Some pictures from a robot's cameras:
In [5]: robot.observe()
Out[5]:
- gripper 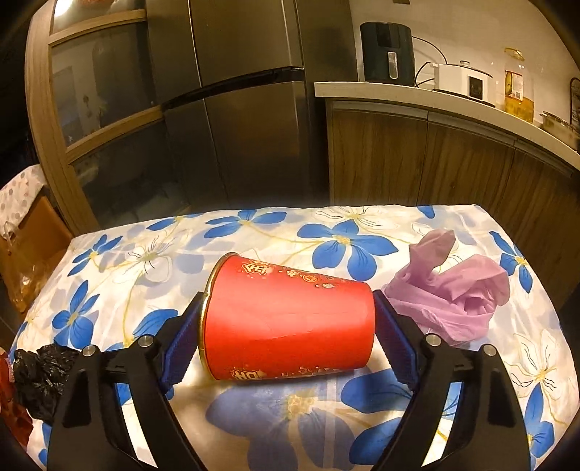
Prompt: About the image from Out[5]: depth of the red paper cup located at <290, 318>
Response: ~0.096 m

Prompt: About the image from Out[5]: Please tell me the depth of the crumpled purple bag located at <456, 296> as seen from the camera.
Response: ~0.105 m

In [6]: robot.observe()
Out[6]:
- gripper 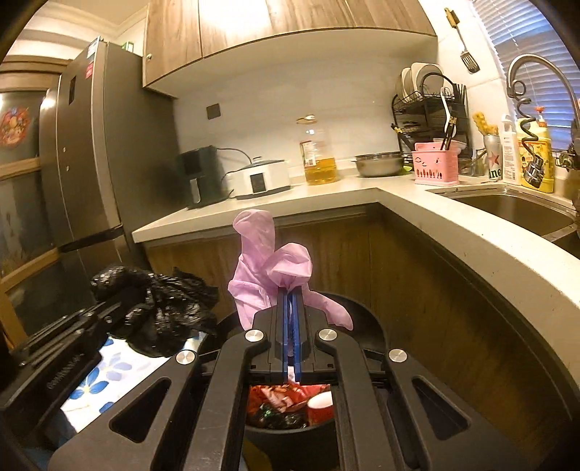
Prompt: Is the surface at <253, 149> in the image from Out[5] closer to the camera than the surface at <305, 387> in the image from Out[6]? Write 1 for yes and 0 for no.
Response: 0

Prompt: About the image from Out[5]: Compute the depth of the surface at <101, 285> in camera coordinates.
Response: ~0.189 m

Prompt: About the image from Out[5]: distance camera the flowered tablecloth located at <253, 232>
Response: ~0.241 m

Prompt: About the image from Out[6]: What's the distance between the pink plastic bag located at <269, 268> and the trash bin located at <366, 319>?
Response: ~0.195 m

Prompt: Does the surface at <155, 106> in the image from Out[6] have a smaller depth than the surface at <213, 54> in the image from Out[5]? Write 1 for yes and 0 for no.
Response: 0

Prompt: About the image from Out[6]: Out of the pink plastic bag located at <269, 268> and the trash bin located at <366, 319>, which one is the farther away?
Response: The trash bin

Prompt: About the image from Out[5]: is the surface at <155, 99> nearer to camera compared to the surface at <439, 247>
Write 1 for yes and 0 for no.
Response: 0

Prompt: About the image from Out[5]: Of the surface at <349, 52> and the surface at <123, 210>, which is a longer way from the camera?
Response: The surface at <123, 210>

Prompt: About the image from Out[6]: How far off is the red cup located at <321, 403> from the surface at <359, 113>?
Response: ~1.292 m

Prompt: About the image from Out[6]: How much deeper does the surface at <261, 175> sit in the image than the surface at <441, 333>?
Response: ~0.594 m

